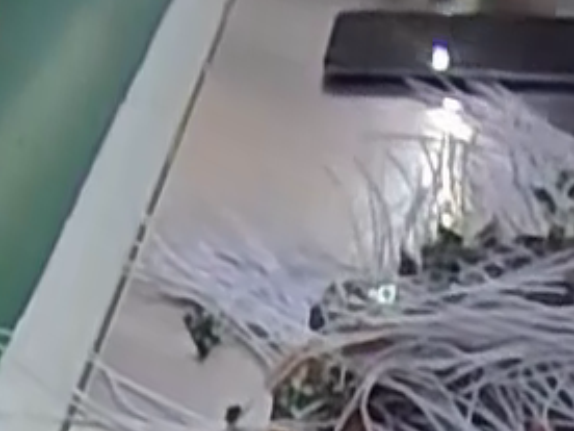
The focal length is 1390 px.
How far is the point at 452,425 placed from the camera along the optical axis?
51.7 cm

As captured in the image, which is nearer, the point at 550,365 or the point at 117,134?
the point at 550,365

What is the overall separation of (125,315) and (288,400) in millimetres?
100

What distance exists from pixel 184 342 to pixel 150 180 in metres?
0.112

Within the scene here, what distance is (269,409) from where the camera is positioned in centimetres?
54.8

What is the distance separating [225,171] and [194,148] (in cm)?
2.4

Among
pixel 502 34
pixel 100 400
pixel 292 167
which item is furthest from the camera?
pixel 502 34

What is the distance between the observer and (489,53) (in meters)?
0.843

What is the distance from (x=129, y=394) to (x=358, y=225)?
0.552 feet

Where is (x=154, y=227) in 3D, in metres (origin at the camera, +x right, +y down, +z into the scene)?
(-0.062, 0.006, 0.649)

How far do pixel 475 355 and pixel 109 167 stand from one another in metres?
0.258

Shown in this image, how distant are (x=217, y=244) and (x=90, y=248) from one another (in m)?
0.058

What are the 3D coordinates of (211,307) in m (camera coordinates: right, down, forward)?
(-0.033, 0.040, 0.606)

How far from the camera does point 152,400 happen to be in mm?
569

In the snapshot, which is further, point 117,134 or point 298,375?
point 117,134

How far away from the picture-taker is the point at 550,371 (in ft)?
1.659

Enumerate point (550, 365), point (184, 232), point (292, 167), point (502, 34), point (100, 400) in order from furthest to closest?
point (502, 34) → point (292, 167) → point (184, 232) → point (100, 400) → point (550, 365)

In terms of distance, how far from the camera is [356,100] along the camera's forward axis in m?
0.780

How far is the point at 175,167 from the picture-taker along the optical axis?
694mm

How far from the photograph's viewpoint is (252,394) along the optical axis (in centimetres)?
56.5

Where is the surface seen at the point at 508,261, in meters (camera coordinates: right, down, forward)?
(0.086, 0.018, 0.539)

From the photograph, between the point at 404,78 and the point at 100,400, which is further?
the point at 404,78

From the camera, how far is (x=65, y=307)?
60.6cm
